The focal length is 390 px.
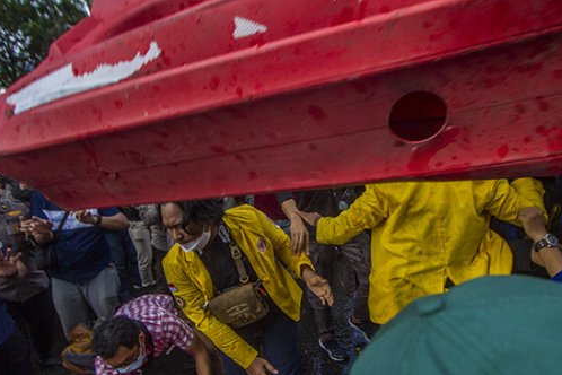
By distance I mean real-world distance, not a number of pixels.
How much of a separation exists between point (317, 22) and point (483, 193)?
1.32 meters

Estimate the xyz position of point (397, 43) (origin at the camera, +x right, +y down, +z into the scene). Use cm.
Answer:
(21, -25, 67)

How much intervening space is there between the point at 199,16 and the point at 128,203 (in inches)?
22.8

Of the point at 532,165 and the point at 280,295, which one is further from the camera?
the point at 280,295

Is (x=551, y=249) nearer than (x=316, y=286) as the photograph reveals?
Yes

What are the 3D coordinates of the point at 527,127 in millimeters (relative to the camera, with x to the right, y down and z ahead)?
(460, -113, 679)

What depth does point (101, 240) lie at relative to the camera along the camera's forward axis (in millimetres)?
3441

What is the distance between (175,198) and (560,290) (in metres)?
0.89

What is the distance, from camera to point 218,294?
6.93 ft

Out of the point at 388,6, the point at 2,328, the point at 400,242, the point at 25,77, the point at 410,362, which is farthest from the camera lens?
the point at 2,328

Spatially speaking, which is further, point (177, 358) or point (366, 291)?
point (177, 358)

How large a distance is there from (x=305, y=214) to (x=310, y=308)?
1568 mm

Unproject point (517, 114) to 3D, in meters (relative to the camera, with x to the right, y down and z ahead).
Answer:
(0.44, -0.13, 0.68)

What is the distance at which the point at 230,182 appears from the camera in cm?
98

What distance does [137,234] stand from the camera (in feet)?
15.9

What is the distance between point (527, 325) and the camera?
515mm

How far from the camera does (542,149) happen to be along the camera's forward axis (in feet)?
2.22

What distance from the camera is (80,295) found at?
3.48 metres

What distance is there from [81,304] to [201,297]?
6.04ft

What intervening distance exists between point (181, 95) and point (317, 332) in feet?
10.1

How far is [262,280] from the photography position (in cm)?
213

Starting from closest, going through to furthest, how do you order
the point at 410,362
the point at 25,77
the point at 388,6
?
the point at 410,362
the point at 388,6
the point at 25,77

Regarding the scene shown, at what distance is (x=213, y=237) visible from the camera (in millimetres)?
2095
